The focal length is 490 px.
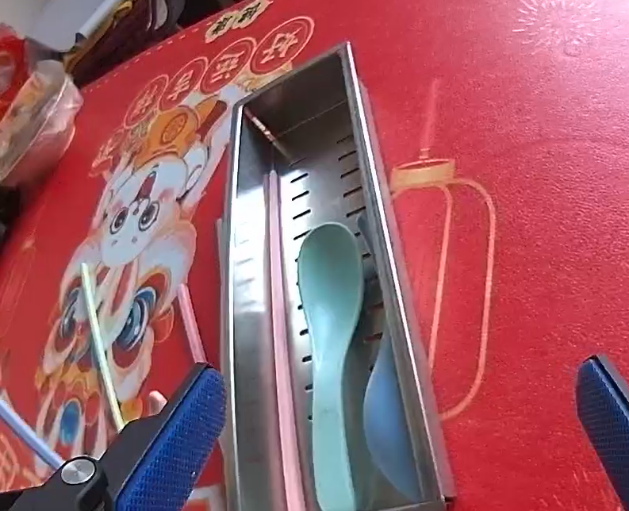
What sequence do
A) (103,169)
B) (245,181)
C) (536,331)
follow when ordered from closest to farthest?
(536,331) < (245,181) < (103,169)

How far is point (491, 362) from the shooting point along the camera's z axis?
0.655 ft

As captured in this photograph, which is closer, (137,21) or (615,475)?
(615,475)

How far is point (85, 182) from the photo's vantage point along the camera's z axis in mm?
555

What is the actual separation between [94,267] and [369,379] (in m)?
0.329

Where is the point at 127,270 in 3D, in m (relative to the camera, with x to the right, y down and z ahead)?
(-0.161, 0.014, 0.399)

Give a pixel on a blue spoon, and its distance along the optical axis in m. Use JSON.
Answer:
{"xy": [389, 420], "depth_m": 0.185}

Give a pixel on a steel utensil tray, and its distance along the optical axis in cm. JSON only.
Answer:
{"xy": [245, 316], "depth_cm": 25.3}

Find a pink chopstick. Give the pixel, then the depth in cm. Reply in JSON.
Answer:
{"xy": [278, 349], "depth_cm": 26.2}

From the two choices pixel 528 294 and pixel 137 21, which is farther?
pixel 137 21

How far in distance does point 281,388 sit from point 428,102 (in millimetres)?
193

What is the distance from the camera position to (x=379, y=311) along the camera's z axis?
24.1 centimetres

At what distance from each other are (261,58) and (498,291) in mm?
341

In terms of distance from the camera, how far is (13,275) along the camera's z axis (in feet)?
1.889

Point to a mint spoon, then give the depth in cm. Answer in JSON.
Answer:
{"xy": [329, 301], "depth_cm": 24.8}

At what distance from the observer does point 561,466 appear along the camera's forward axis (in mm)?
162

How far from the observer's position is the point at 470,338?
0.210 m

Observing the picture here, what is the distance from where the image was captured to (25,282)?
21.23 inches

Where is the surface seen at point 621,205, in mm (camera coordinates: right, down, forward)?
(141, -23, 194)

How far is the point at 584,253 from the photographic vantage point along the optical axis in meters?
0.196

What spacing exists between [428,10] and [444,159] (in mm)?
158
